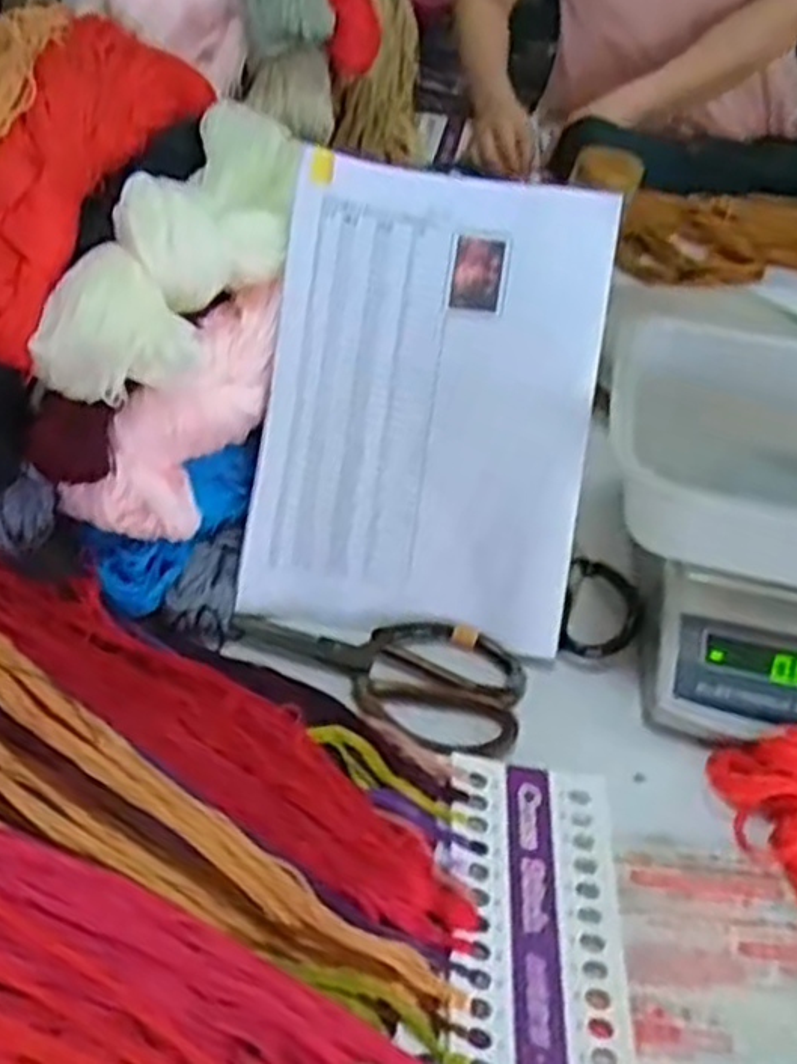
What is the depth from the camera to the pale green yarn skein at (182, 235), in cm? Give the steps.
Edges: (288, 131), (49, 391)
True span across the line of sight ≈ 22.6 cm
Span in the image = √((288 − 49)² + (391 − 131)²) = 353 px
Focal length ≈ 1020 px
Depth = focal length × true span ÷ span in the image = 1020 × 22.6 ÷ 353 = 65.3 cm
